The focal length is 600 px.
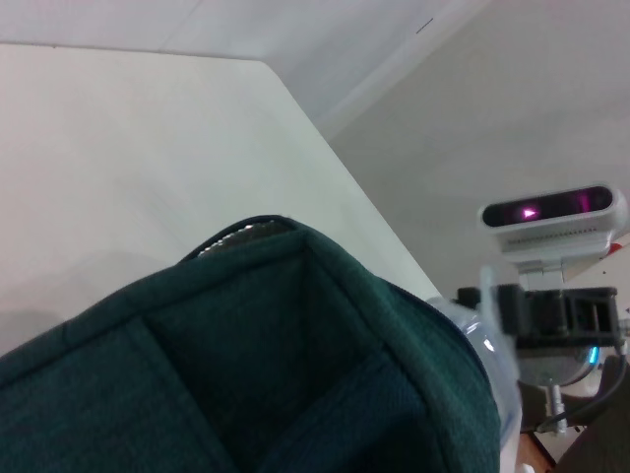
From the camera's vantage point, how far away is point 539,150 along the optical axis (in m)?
1.504

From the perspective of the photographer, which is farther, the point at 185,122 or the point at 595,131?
the point at 595,131

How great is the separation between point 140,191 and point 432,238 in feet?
4.301

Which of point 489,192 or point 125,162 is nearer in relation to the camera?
point 125,162

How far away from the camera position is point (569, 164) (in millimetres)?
1497

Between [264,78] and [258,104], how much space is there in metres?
0.072

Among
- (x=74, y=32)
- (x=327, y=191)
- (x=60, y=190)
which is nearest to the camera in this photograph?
(x=60, y=190)

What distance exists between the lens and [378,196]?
5.568 ft

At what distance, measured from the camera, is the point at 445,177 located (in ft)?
5.280

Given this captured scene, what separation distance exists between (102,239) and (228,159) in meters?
0.216

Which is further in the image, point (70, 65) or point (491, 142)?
point (491, 142)

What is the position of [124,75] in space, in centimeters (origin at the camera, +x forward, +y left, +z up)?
(54.4, 16.6, 14.8)

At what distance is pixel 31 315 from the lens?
1.113 feet

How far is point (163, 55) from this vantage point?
617 mm

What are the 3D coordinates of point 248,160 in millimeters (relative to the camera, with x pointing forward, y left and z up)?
(633, 64, 84)

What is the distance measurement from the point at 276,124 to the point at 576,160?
102.7 cm

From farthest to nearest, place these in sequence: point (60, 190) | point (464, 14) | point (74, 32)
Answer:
point (464, 14), point (74, 32), point (60, 190)

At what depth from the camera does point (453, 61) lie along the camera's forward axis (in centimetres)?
149.9

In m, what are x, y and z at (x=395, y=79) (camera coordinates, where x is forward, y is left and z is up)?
(1.493, -0.214, 0.398)

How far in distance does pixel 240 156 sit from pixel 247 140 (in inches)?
1.58

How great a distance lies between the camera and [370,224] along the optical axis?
78.2 cm

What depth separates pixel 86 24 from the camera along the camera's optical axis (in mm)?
487

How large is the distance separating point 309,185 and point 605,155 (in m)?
1.049
